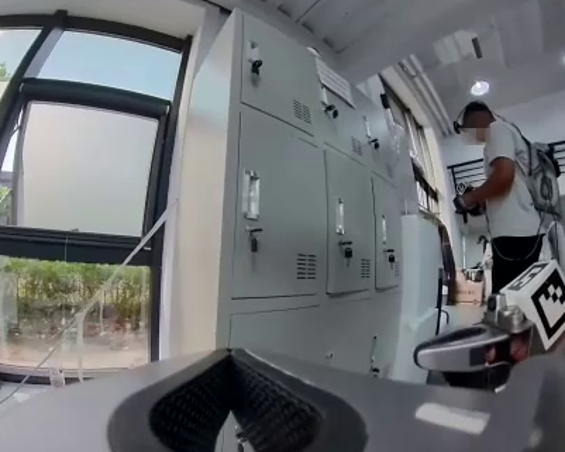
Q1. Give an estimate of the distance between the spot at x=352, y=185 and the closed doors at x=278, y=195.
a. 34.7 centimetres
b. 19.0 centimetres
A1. a

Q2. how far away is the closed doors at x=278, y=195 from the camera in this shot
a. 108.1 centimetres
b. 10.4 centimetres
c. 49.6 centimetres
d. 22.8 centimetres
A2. c

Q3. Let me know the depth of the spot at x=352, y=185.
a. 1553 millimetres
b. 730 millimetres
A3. b

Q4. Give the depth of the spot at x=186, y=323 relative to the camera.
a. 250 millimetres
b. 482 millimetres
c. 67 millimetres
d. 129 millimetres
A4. b

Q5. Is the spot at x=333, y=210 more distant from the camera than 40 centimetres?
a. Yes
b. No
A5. a

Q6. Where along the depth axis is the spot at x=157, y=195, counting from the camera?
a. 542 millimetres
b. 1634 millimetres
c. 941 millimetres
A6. c

